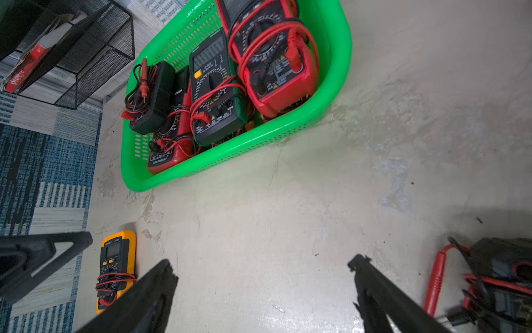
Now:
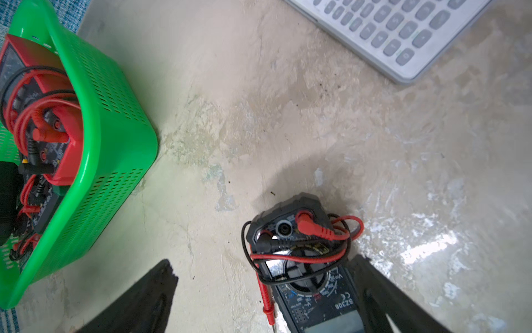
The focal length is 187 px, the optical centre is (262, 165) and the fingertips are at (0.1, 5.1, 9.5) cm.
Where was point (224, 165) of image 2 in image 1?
[412, 163]
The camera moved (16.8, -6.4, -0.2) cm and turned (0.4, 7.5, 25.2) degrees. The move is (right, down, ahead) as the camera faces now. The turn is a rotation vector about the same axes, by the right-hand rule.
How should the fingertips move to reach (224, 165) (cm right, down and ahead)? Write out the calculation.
In image 1: (412, 163)
Lens distortion: small
Without the rotation = (412, 163) rotated by (-0.4, -7.5, -25.2) degrees = (363, 111)
Parallax in x = 363 − 224 = 139 px
Pixels from centre = 363 − 262 = 101 px
Depth = (focal length × move right − pixels from centre × move ahead) / parallax = (187 × 16.8 − 101 × (-0.2)) / 139 = (3141.6 − (-20.2)) / 139 = 3161.8 / 139 = 22.7 cm
Right of the camera = (x − centre x) × depth / focal length = (224 − 262) × 22.7 / 187 = -4.6 cm
Down from the camera = (y − centre y) × depth / focal length = (165 − 165) × 22.7 / 187 = 0.0 cm
From the fingertips = (right, down, depth) − fingertips = (-4.6, 0.0, 22.7) − (0.1, 5.1, 9.5) = (-4.7, -5.1, 13.2) cm
Is that point where the fingertips would close? no
